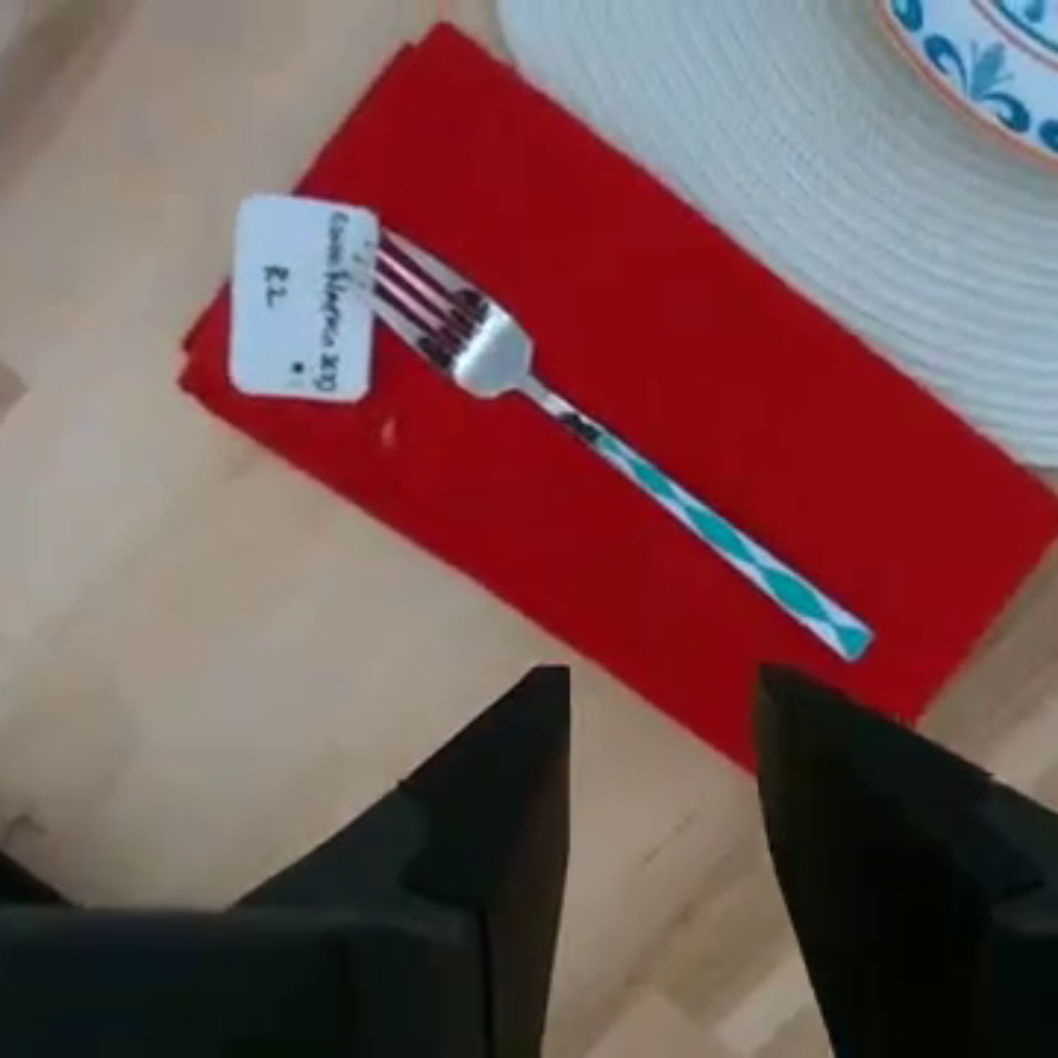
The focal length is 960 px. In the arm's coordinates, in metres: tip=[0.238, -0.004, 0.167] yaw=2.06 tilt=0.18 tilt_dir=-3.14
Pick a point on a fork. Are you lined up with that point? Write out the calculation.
Fork: at (601, 442)
Spot straight below the gripper: (567, 499)
Gap right in the picture ~ 0.009 m
Gap up in the picture ~ 0.017 m
Picture right, in the arm's axes = (cos(yaw), sin(yaw)) = (cos(2.06), sin(2.06)) = (-0.470, 0.883)
Picture up, in the arm's axes = (-sin(yaw), cos(yaw)) = (-0.883, -0.470)
Move = gap right * picture right + gap up * picture up = 0.009 * (-0.470, 0.883) + 0.017 * (-0.883, -0.470) = (-0.019, 0.000) m
Goal = tip + move = (0.238, -0.004) + (-0.019, 0.000) = (0.219, -0.004) m
Length of the move = sqrt((-0.019)**2 + 0.000**2) = 0.019 m
Lined up (within 0.02 m)? 0.019 < 0.02, so yes
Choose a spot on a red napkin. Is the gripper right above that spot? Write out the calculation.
Red napkin: at (809, 442)
Spot straight below the gripper: (567, 499)
Gap right in the picture ~ 0.068 m
Gap up in the picture ~ 0.016 m
Picture right, in the arm's axes = (cos(yaw), sin(yaw)) = (cos(2.06), sin(2.06)) = (-0.470, 0.883)
Picture up, in the arm's axes = (-sin(yaw), cos(yaw)) = (-0.883, -0.470)
Move = gap right * picture right + gap up * picture up = 0.068 * (-0.470, 0.883) + 0.016 * (-0.883, -0.470) = (-0.046, 0.053) m
Goal = tip + move = (0.238, -0.004) + (-0.046, 0.053) = (0.192, 0.049) m
Length of the move = sqrt((-0.046)**2 + 0.053**2) = 0.070 m
Lined up (within 0.02 m)? 0.070 >= 0.02, so no
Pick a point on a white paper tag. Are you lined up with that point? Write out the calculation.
White paper tag: at (304, 289)
Spot straight below the gripper: (567, 499)
Gap right in the picture ~ -0.068 m
Gap up in the picture ~ 0.057 m
Picture right, in the arm's axes = (cos(yaw), sin(yaw)) = (cos(2.06), sin(2.06)) = (-0.470, 0.883)
Picture up, in the arm's axes = (-sin(yaw), cos(yaw)) = (-0.883, -0.470)
Move = gap right * picture right + gap up * picture up = -0.068 * (-0.470, 0.883) + 0.057 * (-0.883, -0.470) = (-0.018, -0.087) m
Goal = tip + move = (0.238, -0.004) + (-0.018, -0.087) = (0.220, -0.091) m
Length of the move = sqrt((-0.018)**2 + (-0.087)**2) = 0.089 m
Lined up (within 0.02 m)? 0.089 >= 0.02, so no
